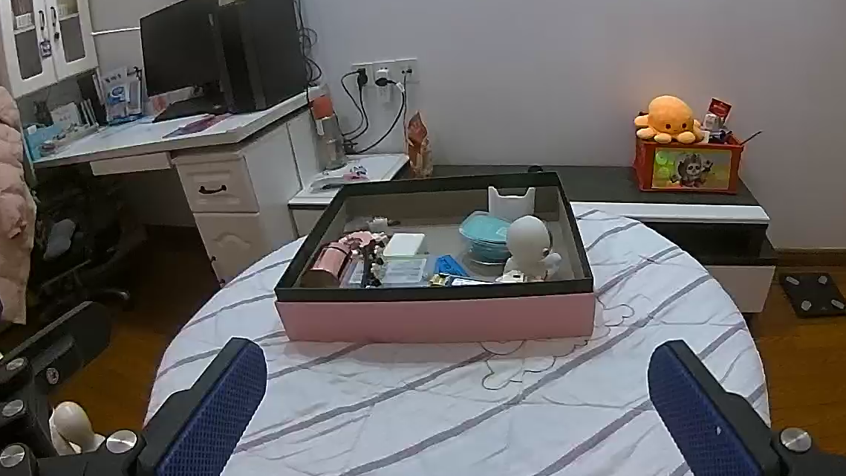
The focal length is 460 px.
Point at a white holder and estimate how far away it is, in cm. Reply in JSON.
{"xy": [509, 201], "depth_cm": 51.7}
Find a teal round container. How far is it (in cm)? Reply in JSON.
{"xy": [482, 237], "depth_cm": 47.8}
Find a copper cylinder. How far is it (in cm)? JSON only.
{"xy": [326, 265], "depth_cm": 44.0}
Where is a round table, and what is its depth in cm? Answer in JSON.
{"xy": [464, 449], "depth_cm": 28.7}
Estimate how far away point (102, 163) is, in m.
1.358
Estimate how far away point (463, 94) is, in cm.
153.0
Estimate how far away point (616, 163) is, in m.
1.510
